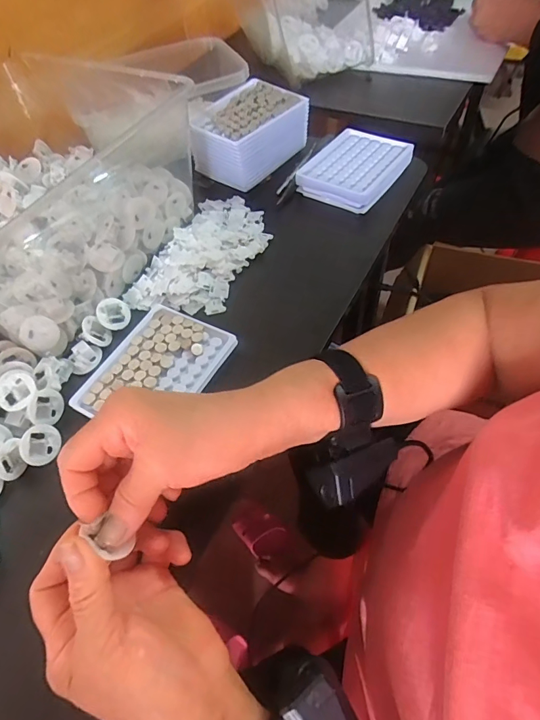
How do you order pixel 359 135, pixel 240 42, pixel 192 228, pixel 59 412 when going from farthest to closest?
pixel 240 42
pixel 359 135
pixel 192 228
pixel 59 412

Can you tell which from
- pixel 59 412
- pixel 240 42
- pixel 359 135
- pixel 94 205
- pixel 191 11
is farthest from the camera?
pixel 240 42

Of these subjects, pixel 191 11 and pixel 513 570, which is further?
pixel 191 11

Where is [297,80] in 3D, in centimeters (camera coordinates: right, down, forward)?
(4.4, -44.4, 67.5)

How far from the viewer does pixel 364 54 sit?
0.698 metres

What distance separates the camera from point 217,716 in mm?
227

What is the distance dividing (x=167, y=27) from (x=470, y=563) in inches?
36.35

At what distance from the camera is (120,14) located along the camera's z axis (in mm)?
741

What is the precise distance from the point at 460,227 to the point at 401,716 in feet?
3.023

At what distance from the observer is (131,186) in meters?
0.485

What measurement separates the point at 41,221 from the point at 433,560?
47.4 cm

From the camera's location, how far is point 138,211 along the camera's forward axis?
429mm

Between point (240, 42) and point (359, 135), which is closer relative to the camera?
point (359, 135)

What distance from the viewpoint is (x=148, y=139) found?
1.535ft

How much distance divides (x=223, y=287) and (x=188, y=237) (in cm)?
8.0

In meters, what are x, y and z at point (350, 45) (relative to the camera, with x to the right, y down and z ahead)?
(0.129, -0.506, 0.682)

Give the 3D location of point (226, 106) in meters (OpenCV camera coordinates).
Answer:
(-0.054, -0.315, 0.528)

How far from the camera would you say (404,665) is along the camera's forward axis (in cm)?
28.4

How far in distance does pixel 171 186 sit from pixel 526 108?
0.781 m

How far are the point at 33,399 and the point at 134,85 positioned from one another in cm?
34.0

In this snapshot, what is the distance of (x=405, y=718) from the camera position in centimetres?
27.0

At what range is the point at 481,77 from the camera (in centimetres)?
71.3

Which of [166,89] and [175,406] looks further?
[166,89]
